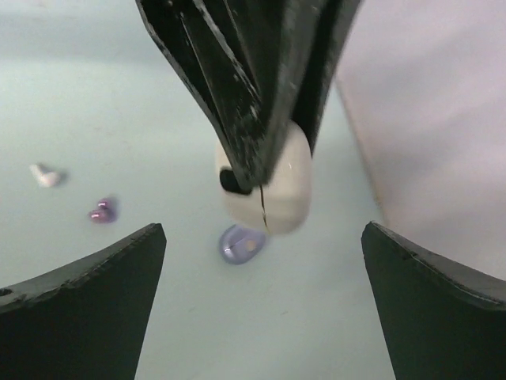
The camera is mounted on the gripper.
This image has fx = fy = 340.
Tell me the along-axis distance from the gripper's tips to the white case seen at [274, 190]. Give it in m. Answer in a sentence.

The fingertips would draw even with the white case seen at [274, 190] after a forward move of 0.005 m.

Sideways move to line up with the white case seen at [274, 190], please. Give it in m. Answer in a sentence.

Compared with the fingertips, the white case seen at [274, 190] sits off to the side by 0.005 m to the right.

